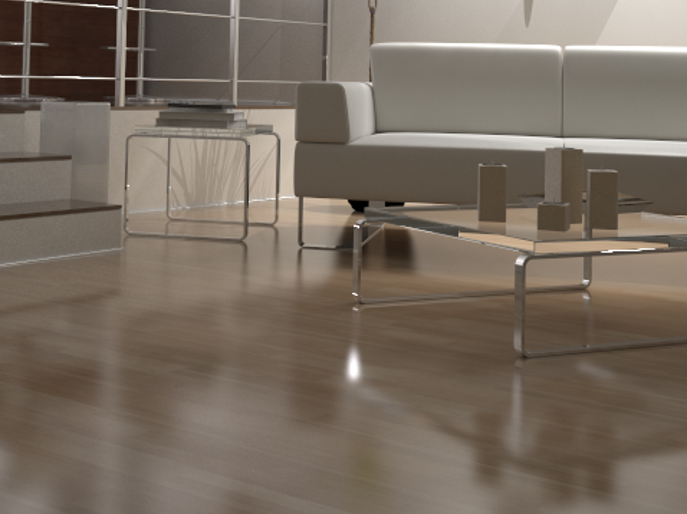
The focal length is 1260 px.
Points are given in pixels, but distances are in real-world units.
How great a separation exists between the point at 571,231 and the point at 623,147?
4.18ft

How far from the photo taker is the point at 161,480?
1.91 metres

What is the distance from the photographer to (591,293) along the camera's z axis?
12.2 feet

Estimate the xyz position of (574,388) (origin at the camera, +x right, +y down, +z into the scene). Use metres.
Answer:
(0.44, 0.25, 2.59)

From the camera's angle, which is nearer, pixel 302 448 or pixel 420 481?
pixel 420 481

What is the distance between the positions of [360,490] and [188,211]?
3660mm

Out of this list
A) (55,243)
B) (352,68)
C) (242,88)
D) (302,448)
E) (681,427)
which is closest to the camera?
(302,448)

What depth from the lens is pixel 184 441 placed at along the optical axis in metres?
2.11

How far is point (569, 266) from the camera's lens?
13.9 feet

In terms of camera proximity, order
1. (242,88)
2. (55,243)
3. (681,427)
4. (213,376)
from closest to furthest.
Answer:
(681,427)
(213,376)
(55,243)
(242,88)

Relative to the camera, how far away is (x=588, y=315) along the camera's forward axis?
339 centimetres

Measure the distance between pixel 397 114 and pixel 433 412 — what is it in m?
2.59

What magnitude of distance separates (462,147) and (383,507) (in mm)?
2477

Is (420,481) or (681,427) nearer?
(420,481)

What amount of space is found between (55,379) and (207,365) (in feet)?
1.07

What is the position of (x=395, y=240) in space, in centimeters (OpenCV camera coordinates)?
(19, -7, 475)

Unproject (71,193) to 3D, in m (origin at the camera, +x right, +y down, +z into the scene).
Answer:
(-1.00, -0.23, 4.61)

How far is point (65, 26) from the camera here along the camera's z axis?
6.57 metres

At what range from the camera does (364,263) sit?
4.14m

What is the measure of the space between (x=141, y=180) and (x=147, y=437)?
3.34m

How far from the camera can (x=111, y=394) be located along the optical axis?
2381 mm

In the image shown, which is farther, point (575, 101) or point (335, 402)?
point (575, 101)

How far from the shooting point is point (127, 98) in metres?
6.35
